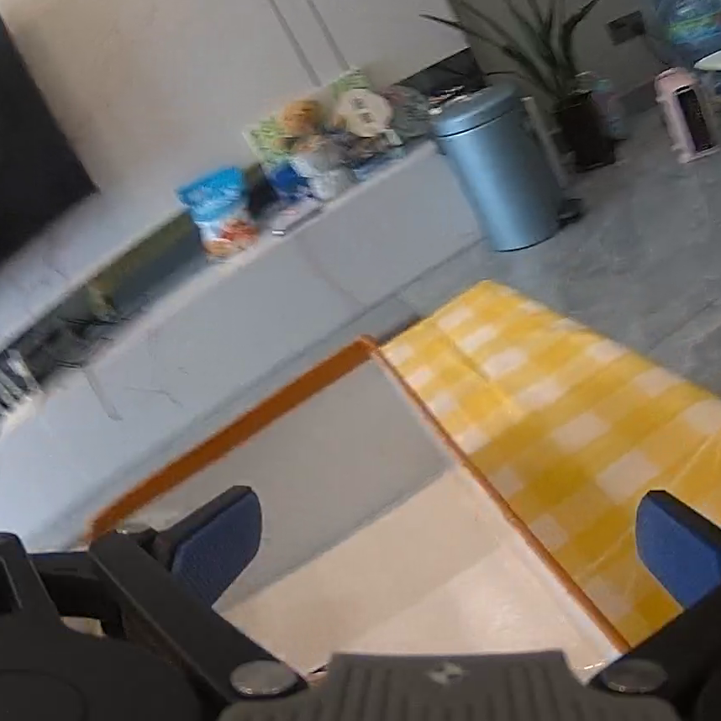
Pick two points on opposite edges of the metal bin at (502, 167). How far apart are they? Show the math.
Actual size ≈ 22.7 cm
Edges: (463, 189), (543, 148)
Apparent size = √((543 - 463)² + (189 - 148)²) = 90 px
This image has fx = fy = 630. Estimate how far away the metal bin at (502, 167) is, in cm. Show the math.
Depth = focal length × actual size / apparent size = 630 × 22.7 / 90 = 158.9 cm
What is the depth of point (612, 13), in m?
1.901
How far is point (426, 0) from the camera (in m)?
1.697
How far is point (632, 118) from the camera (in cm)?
202.6
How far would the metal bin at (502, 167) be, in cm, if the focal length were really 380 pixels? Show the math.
Depth = focal length × actual size / apparent size = 380 × 22.7 / 90 = 95.8 cm
